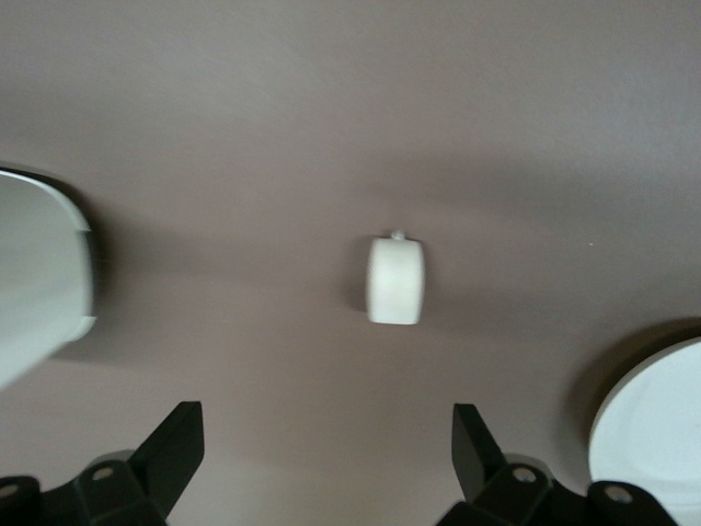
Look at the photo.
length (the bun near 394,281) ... 6.8 cm
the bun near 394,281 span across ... 3.9 cm
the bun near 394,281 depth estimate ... 29.1 cm
